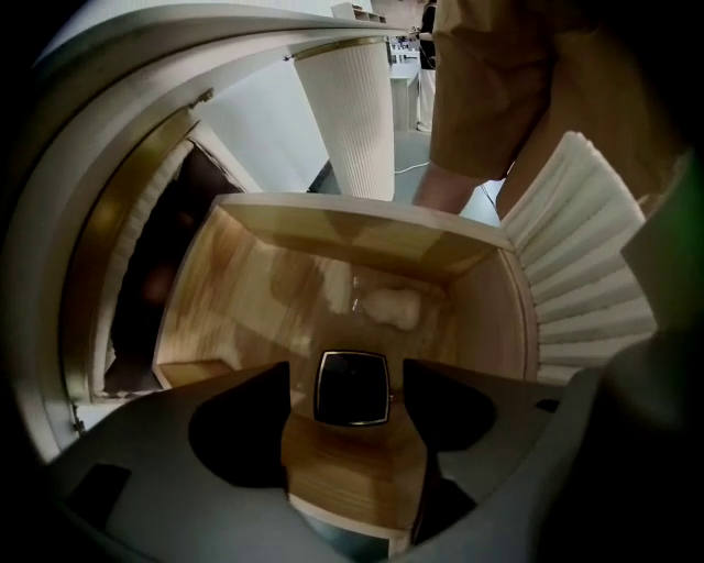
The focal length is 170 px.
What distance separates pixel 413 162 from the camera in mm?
812

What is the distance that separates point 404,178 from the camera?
78.0 cm

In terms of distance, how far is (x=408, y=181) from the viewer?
0.77 metres

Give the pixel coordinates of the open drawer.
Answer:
(484, 318)
